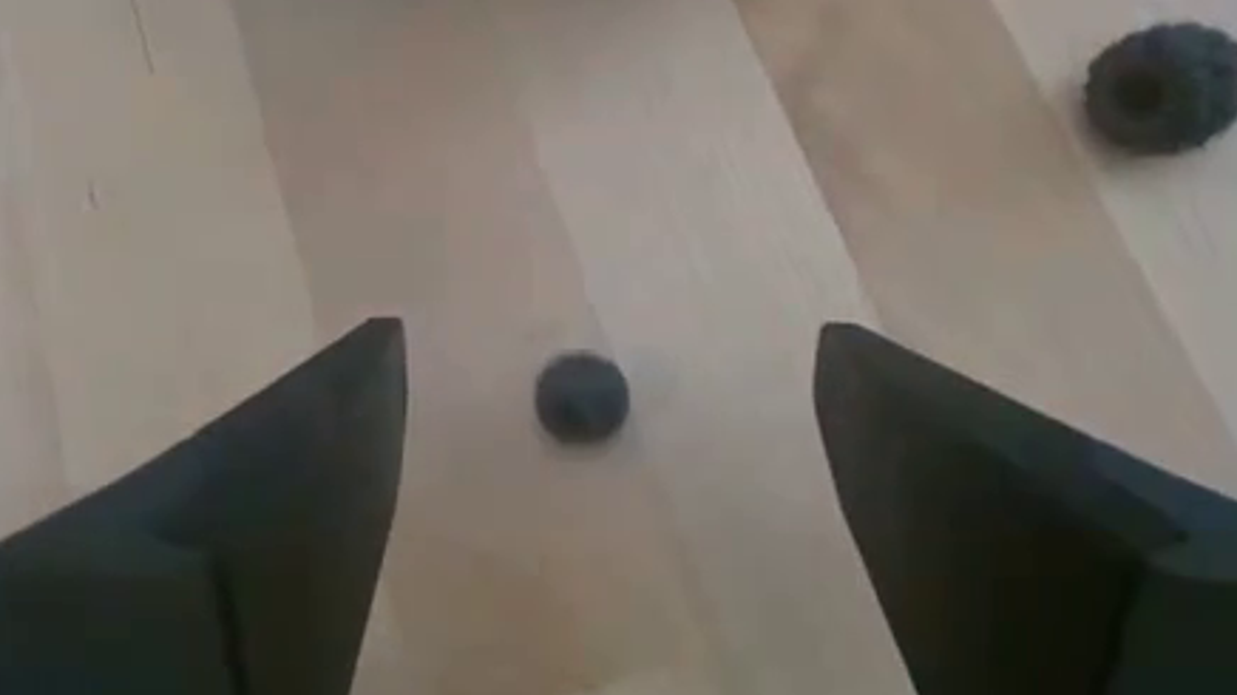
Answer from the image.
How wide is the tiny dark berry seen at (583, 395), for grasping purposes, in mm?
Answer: 16 millimeters
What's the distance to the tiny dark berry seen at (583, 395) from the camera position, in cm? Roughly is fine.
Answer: 15 centimeters
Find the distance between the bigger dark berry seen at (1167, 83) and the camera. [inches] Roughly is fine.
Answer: 6 inches
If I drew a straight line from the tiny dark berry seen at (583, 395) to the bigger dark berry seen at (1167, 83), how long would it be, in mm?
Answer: 115 millimeters
